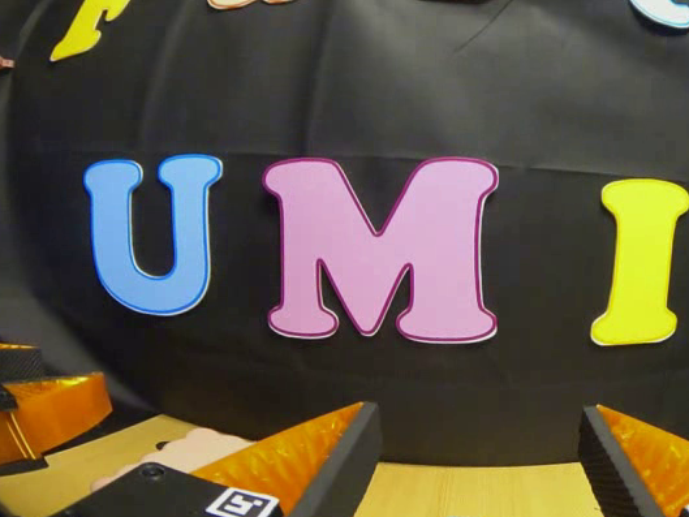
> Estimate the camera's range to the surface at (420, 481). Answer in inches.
approx. 25.8 in
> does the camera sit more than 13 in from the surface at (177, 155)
yes
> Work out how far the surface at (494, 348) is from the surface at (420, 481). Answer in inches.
approx. 13.1 in
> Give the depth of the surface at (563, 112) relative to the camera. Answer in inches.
approx. 21.1 in
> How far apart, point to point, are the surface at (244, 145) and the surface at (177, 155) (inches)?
approx. 5.1 in
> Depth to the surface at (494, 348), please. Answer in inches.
approx. 23.0 in
